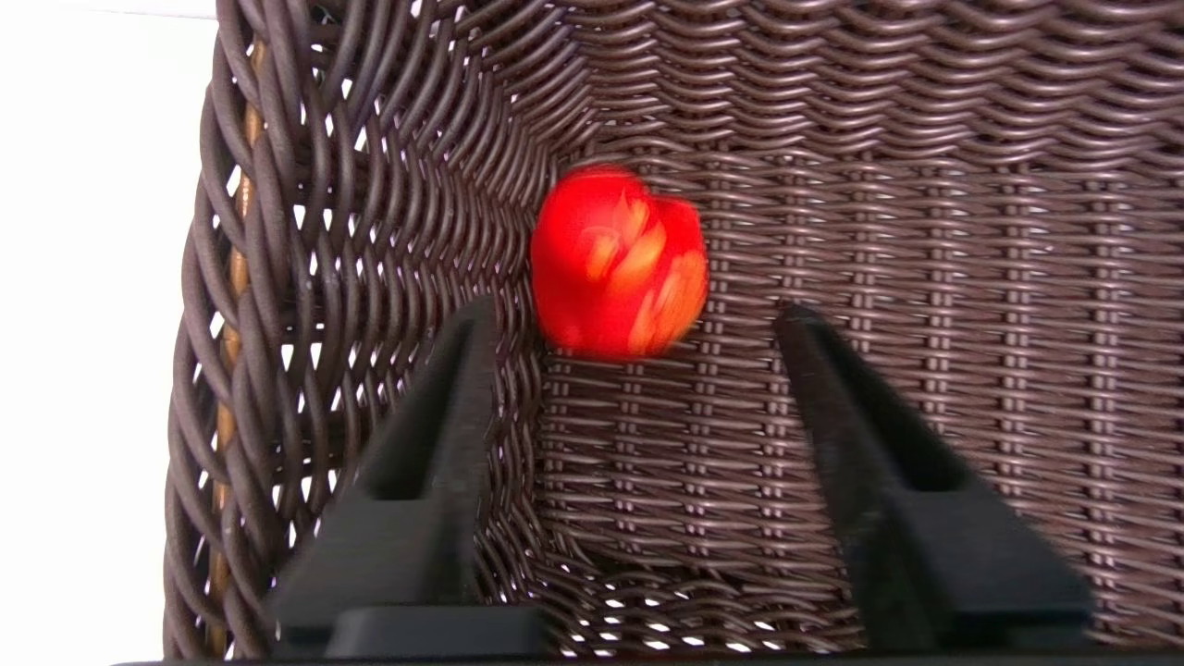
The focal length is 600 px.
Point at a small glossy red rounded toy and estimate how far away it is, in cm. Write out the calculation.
Pixel: (618, 252)
Opposite edges: (533, 265), (706, 259)
Apparent span = √((706 - 533)² + (265 - 259)²) = 173 px
True span ≈ 4.6 cm
Depth = focal length · true span / apparent span = 600 · 4.6 / 173 = 16.0 cm
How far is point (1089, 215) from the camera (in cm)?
16.3
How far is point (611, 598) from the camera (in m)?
0.162
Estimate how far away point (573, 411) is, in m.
0.180
